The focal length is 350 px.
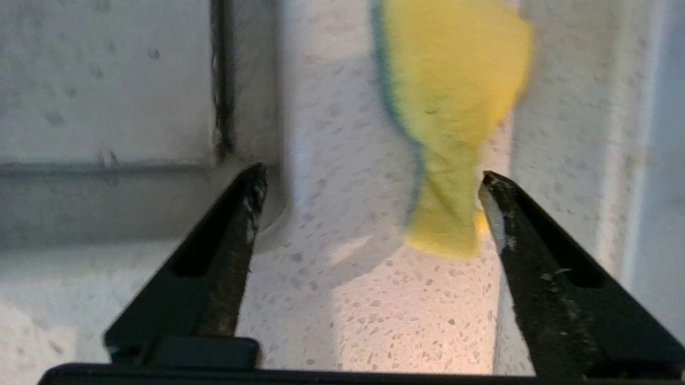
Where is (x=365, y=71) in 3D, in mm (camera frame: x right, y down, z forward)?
(9, -55, 156)

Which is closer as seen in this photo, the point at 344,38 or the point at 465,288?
the point at 344,38

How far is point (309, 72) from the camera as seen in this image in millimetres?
150

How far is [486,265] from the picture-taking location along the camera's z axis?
0.599 ft

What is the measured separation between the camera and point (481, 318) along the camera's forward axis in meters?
0.18

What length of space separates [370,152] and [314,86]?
0.126 ft

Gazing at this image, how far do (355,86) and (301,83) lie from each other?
0.02 meters

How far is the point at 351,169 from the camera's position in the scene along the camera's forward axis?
15.9cm

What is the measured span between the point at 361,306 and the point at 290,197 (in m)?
0.06

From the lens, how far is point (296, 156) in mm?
154

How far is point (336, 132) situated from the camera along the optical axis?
156mm

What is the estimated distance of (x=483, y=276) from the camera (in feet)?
0.60

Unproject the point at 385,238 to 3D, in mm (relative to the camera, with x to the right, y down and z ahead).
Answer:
(19, 22, 167)

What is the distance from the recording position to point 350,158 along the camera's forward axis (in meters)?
0.16

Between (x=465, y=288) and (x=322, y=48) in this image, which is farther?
(x=465, y=288)

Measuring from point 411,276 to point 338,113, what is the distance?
0.289 feet

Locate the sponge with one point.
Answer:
(455, 107)
